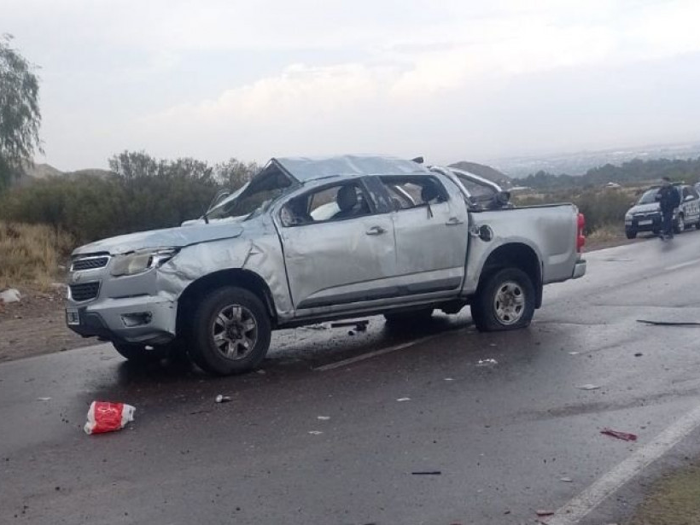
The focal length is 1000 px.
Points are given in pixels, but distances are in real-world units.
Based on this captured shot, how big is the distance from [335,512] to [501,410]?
2497mm

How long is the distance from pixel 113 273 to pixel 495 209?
4425mm

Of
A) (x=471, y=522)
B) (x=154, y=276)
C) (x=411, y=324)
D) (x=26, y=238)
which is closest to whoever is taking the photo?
(x=471, y=522)

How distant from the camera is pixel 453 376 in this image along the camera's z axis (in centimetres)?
884

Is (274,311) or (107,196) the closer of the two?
(274,311)

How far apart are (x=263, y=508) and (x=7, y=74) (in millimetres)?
19728

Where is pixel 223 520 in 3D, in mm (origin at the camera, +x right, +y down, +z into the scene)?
(-669, 1362, 5289)

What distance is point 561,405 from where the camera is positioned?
7556 millimetres

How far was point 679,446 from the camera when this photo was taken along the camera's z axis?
20.5 feet

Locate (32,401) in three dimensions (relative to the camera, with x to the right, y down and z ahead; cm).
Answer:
(-275, 121, 875)

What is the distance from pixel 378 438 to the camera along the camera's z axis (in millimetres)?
6829

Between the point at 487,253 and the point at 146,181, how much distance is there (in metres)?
19.1

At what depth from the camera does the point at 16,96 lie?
22.9 m

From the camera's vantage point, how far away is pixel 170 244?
8.85m

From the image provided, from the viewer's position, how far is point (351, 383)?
8.74 m

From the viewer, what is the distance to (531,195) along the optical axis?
6816cm

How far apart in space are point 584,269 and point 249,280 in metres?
4.63

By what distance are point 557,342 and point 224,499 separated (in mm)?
5591

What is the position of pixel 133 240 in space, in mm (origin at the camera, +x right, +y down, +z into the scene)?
(-1917, -197, 8911)

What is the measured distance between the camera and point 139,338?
8.77 m

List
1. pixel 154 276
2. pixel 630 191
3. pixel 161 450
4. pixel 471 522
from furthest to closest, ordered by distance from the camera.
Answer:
pixel 630 191 → pixel 154 276 → pixel 161 450 → pixel 471 522

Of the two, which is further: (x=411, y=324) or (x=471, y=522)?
(x=411, y=324)

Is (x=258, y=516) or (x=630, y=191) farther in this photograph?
(x=630, y=191)
